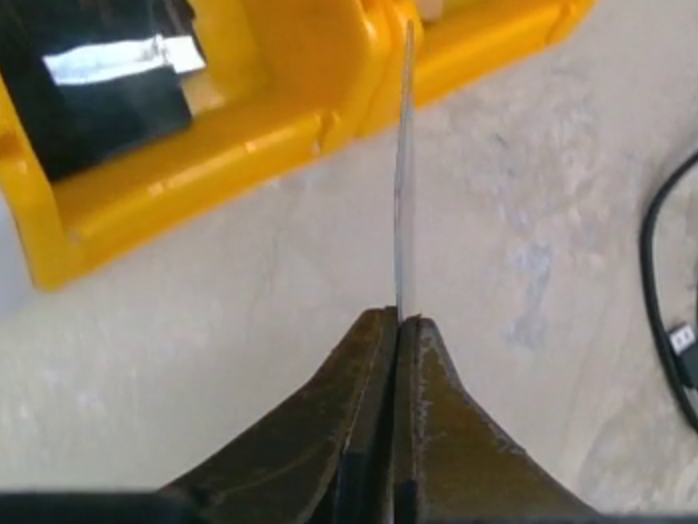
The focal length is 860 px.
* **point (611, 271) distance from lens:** 18.3in.
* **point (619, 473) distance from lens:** 19.9in.
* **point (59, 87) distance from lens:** 11.3in.
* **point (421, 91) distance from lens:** 13.0in.
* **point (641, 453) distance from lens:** 20.2in.
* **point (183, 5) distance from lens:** 12.1in.
